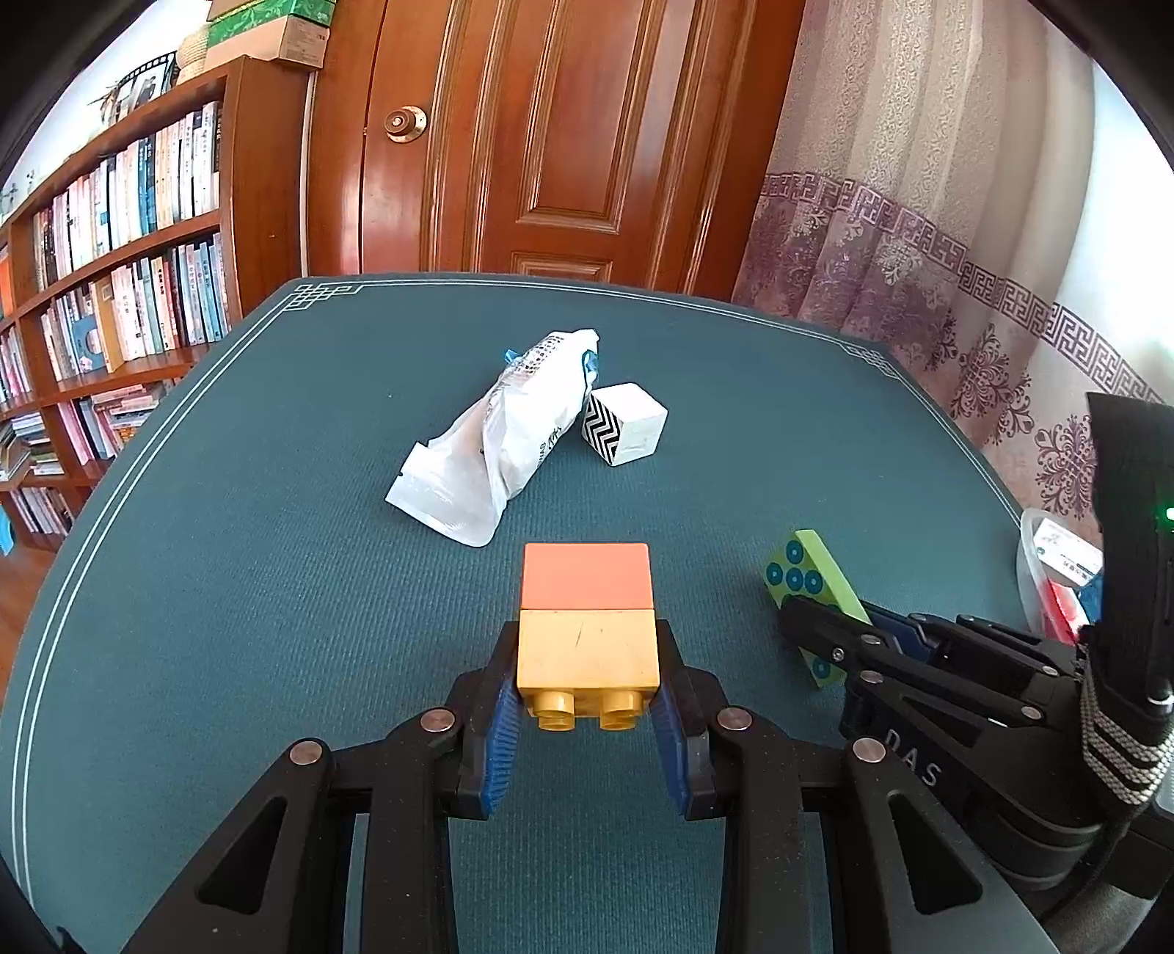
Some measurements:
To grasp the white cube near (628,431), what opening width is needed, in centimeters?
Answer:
4.7cm
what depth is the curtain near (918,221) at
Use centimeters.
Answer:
36.6cm
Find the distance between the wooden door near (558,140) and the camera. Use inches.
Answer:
22.6in
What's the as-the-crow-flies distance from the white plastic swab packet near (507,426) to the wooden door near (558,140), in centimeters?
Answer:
72.7cm
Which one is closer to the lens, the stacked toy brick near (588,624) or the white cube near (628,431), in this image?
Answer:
the stacked toy brick
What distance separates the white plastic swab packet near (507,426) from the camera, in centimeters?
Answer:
17.6cm
